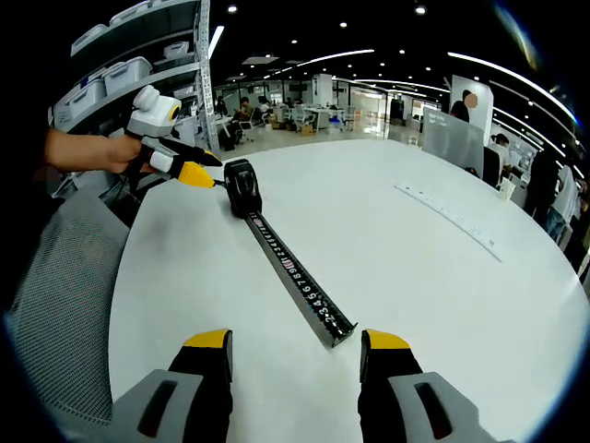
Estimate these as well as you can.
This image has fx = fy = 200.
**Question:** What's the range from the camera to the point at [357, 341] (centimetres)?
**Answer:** 15.4 centimetres from the camera.

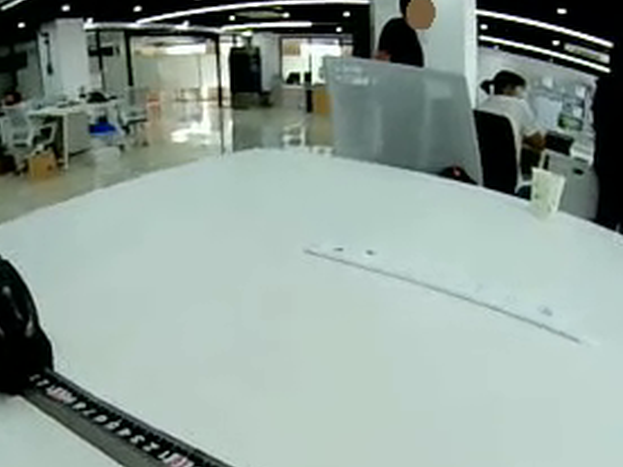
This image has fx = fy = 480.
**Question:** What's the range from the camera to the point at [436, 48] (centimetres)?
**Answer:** 493.4 centimetres from the camera.

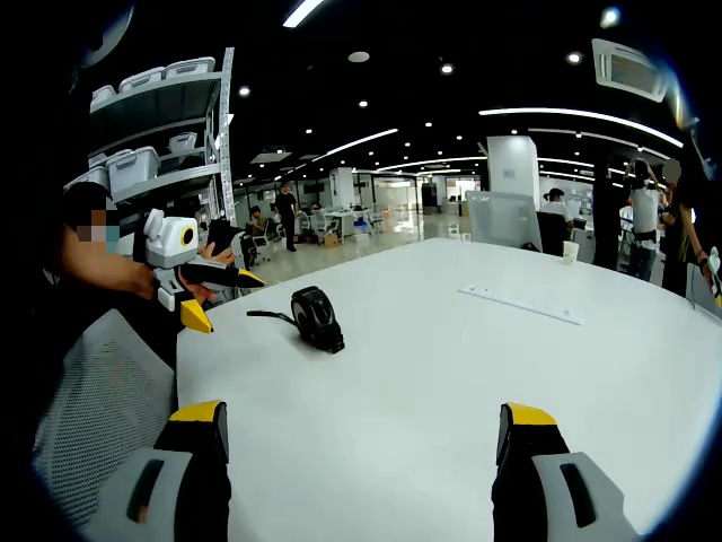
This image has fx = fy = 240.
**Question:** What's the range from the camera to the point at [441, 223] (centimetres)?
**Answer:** 465.0 centimetres from the camera.

